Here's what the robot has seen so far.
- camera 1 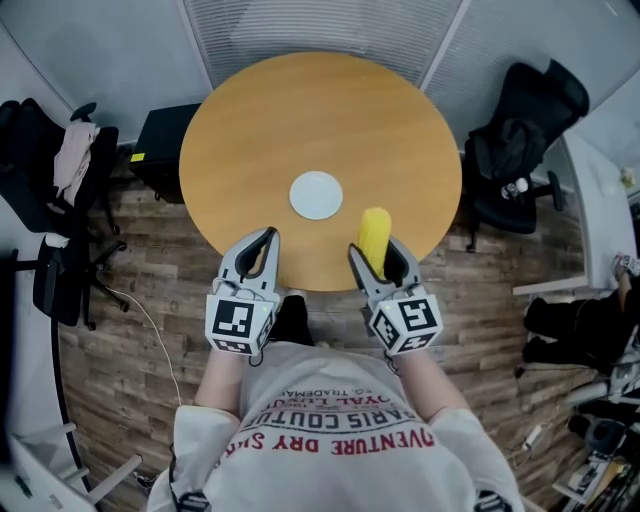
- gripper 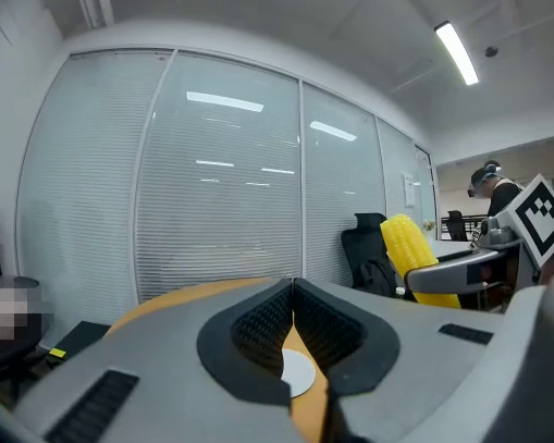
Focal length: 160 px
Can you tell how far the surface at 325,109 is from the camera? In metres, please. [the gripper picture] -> 1.24m
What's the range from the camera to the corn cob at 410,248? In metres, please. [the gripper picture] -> 0.16m
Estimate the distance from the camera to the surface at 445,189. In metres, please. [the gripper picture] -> 2.31m
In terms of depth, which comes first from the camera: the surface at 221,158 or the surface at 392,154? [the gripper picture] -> the surface at 221,158
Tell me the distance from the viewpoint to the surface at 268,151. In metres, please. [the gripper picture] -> 1.06m
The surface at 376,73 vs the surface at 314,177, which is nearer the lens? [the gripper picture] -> the surface at 314,177
